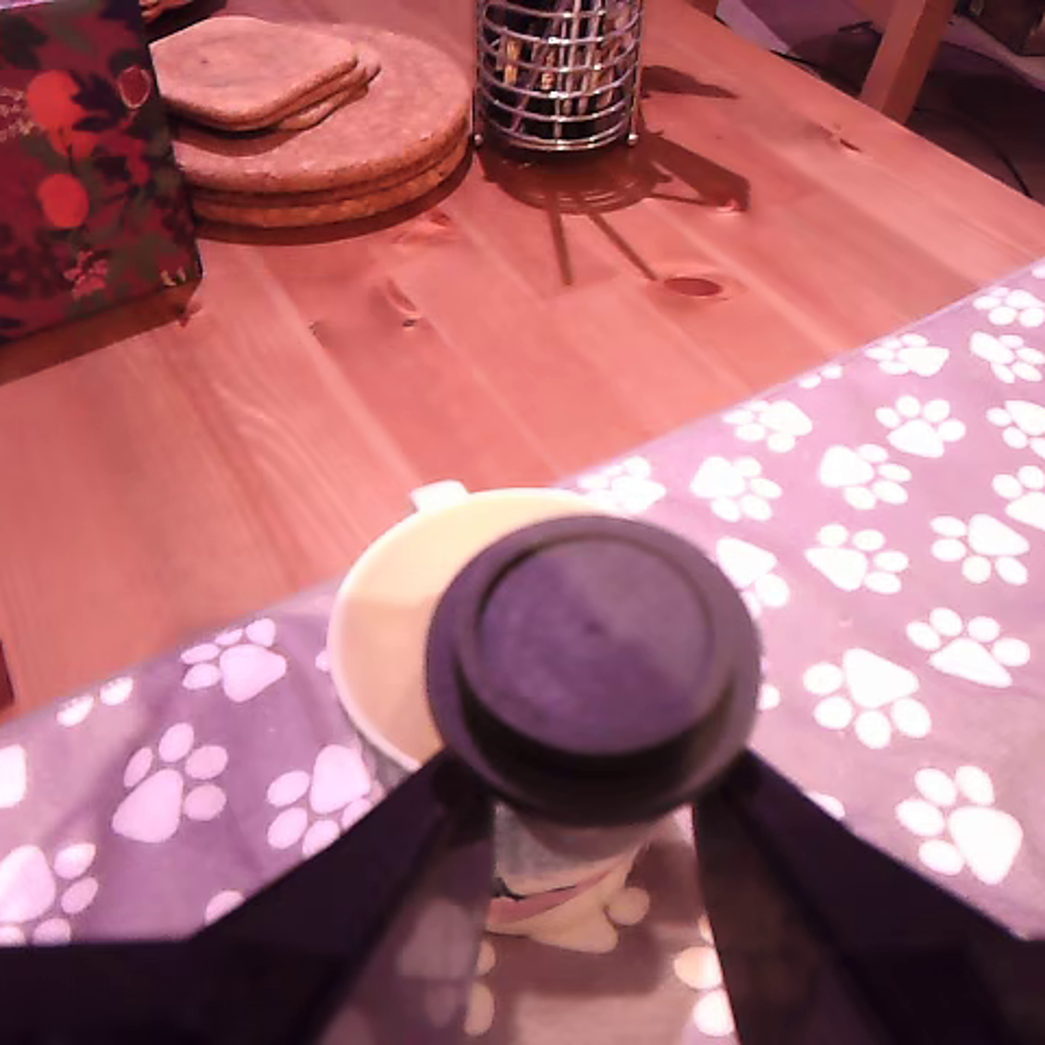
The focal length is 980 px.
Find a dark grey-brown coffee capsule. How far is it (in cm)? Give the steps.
Pixel: (591, 656)
Opposite edges: (479, 555), (709, 784)
Span in pixels = √((709 − 479)² + (784 − 555)²) = 325 px
True span ≈ 3.4 cm
Distance from the camera = focal length × true span / span in pixels = 980 × 3.4 / 325 = 10.3 cm
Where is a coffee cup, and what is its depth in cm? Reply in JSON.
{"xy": [390, 634], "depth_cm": 22.6}
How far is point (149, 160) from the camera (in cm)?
39.2
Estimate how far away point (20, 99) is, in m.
0.35
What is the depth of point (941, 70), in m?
2.49
